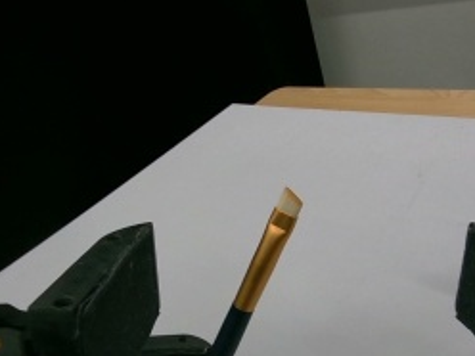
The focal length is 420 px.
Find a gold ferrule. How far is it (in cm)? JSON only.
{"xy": [282, 222], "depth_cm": 12.2}
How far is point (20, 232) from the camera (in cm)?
114.9
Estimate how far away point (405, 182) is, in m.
0.355
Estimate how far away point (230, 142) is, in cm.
53.7
